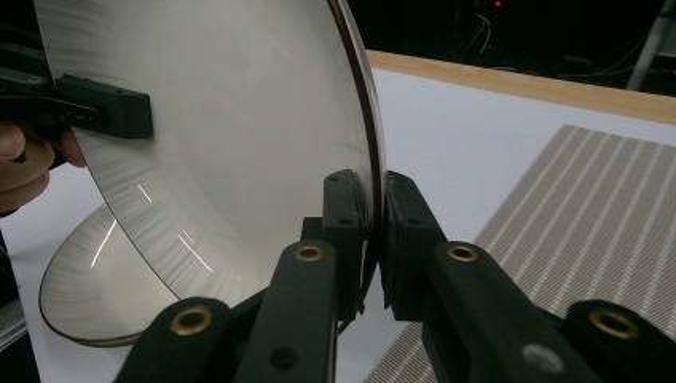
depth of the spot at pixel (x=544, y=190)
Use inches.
11.1 inches.

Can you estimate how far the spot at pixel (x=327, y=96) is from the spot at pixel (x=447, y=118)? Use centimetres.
approx 31.1 centimetres

